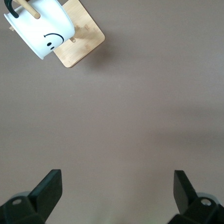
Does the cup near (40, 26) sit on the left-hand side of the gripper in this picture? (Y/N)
Y.

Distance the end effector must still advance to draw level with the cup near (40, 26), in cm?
17.1 cm.

